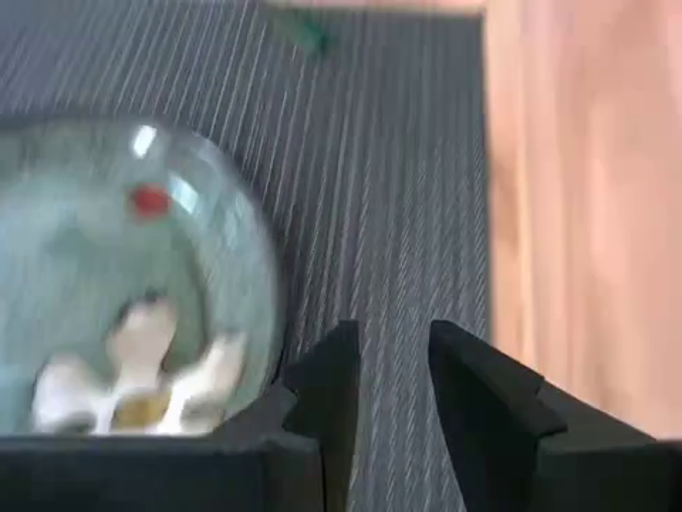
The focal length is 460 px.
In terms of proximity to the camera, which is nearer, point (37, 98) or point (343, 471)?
point (343, 471)

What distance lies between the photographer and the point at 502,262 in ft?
0.691

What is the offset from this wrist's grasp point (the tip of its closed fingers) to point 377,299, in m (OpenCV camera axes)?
(0.003, -0.001, 0.096)

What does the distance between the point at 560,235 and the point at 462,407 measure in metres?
0.162

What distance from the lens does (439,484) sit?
0.568 feet

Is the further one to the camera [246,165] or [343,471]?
[246,165]

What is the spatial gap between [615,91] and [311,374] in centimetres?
26.1

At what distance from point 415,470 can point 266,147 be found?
167 mm

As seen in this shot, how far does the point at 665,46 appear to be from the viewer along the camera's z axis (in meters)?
0.266

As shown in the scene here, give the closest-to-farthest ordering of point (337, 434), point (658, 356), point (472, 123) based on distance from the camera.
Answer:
point (337, 434), point (658, 356), point (472, 123)

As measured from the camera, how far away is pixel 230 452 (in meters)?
0.035

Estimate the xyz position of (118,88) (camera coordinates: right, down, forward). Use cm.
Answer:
(-12.4, -9.3, 25.9)

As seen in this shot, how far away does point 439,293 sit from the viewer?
0.205m

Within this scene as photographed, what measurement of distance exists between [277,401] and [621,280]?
195 mm

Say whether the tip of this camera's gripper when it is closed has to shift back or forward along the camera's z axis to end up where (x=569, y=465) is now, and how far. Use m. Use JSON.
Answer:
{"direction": "back", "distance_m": 0.059}

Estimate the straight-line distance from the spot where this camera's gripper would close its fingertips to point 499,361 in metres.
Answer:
0.032

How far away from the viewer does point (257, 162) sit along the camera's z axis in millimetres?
237

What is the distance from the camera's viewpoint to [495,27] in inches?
10.79

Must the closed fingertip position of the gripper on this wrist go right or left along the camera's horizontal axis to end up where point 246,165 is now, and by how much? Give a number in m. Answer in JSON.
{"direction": "left", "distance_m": 0.061}

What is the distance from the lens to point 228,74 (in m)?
0.262

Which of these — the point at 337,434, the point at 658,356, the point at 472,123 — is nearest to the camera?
the point at 337,434

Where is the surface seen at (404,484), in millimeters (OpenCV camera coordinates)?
(24, 87, 174)

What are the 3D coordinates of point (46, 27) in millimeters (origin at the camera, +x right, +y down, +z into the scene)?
(-178, -138, 281)

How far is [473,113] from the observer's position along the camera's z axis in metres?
0.246

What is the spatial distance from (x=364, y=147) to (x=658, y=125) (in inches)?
6.25

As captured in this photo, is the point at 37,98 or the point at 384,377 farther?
the point at 37,98

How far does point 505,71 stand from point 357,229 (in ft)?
0.433
